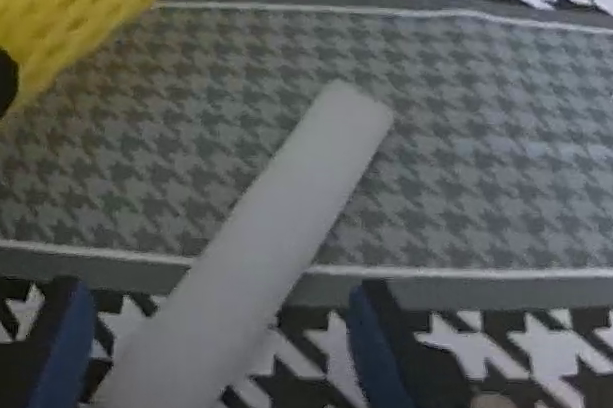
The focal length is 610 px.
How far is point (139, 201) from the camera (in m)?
0.163
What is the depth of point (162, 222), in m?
0.158
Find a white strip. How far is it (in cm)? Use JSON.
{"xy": [170, 371], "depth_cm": 12.2}
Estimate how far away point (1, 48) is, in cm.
14.0
